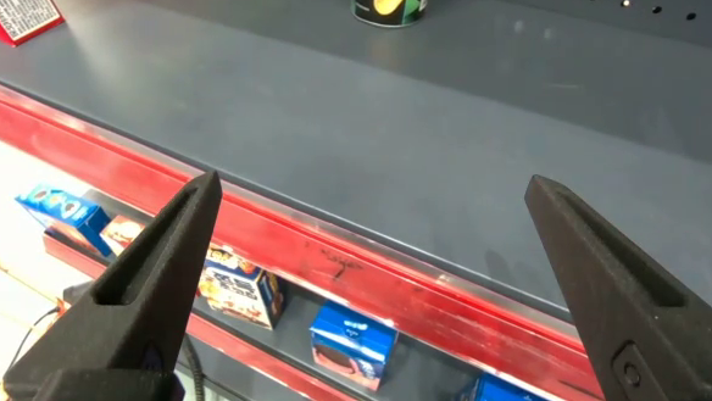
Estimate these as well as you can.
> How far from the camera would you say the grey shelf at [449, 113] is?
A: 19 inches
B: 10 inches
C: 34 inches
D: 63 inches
B
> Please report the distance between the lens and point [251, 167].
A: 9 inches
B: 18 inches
A
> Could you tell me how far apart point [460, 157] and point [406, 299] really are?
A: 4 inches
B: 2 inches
A
